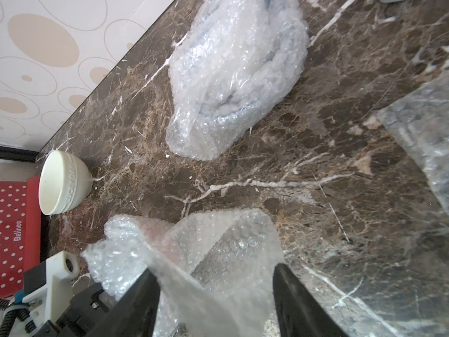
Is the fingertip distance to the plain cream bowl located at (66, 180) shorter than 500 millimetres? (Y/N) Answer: Y.
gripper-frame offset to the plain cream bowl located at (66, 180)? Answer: Left by 266 millimetres, down by 79 millimetres, forward by 222 millimetres.
